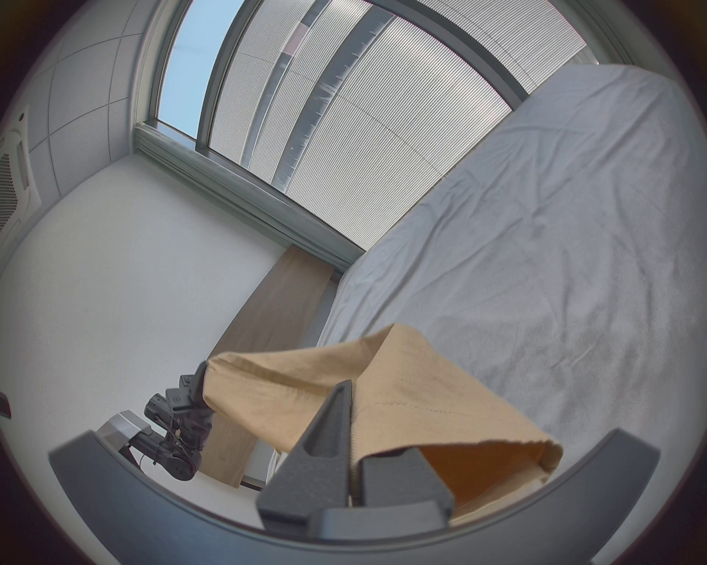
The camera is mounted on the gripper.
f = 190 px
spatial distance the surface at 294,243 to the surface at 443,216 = 43 inches
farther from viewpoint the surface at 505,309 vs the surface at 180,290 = the surface at 180,290
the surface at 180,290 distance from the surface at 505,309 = 56 inches
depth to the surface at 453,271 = 18 inches
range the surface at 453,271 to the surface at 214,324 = 46 inches
